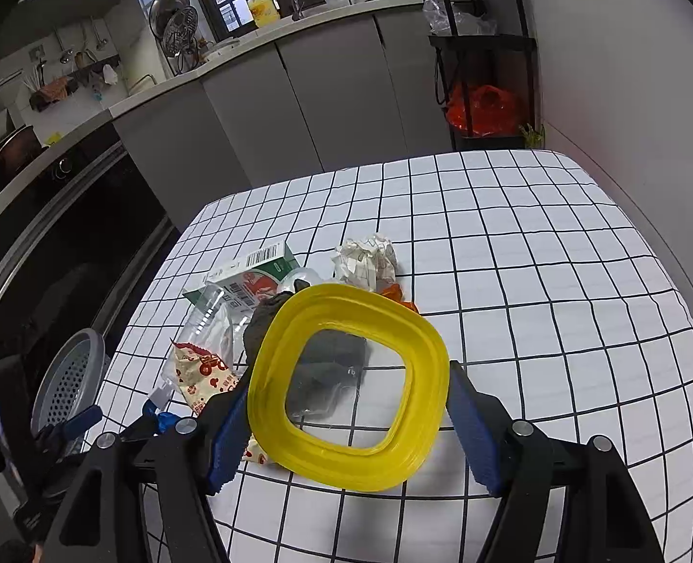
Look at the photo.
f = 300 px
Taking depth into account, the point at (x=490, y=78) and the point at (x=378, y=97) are 416 millimeters apart.
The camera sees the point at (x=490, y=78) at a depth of 779 millimeters.
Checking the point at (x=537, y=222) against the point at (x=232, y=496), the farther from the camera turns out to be the point at (x=537, y=222).
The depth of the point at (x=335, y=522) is 145 millimeters.
